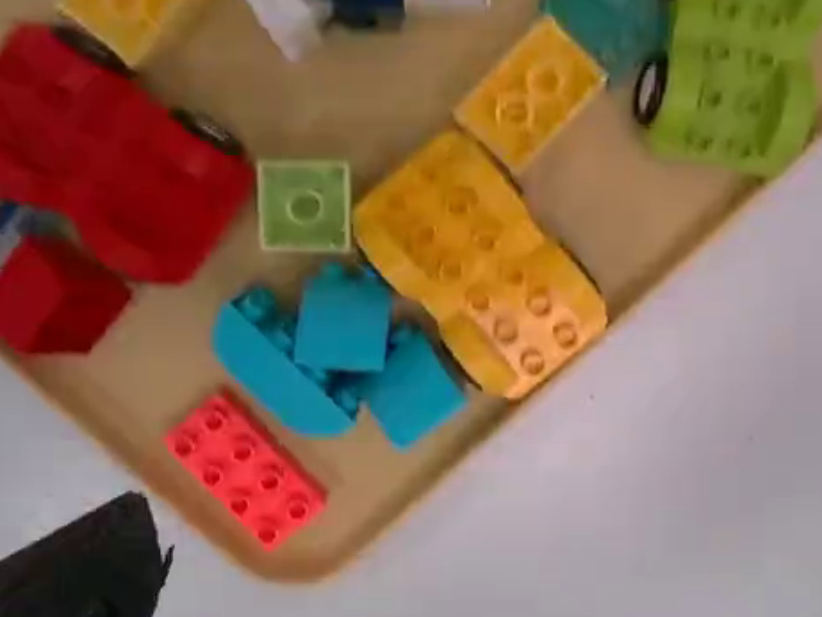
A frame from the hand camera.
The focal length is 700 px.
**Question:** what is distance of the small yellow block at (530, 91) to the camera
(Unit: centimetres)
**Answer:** Roughly 24.8 centimetres from the viewpoint.

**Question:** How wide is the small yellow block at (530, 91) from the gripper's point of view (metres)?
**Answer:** The small yellow block at (530, 91): about 0.033 metres.

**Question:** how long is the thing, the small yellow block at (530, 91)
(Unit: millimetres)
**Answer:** Roughly 48 millimetres.

